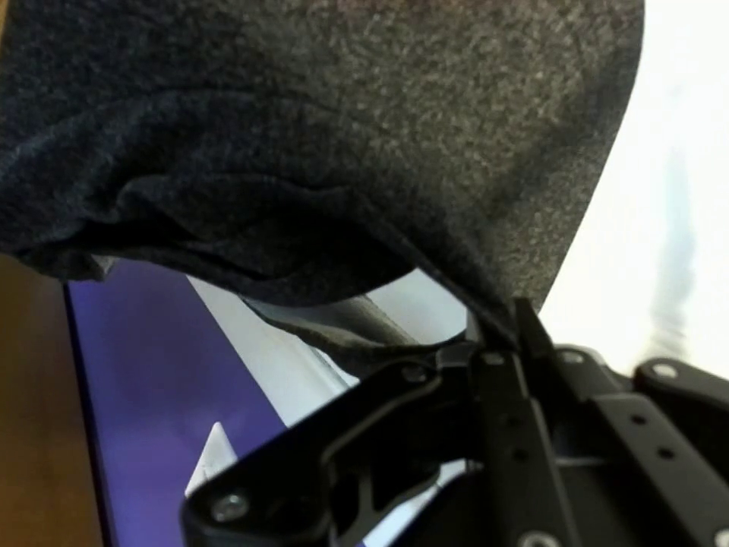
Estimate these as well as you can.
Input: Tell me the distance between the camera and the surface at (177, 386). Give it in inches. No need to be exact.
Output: Roughly 26 inches.
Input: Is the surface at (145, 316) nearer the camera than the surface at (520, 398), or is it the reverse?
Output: Pretty sure it's the surface at (520, 398).
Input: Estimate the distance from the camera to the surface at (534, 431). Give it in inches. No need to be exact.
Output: Looks like 4 inches.
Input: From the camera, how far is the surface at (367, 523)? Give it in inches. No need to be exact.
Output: Looks like 4 inches.
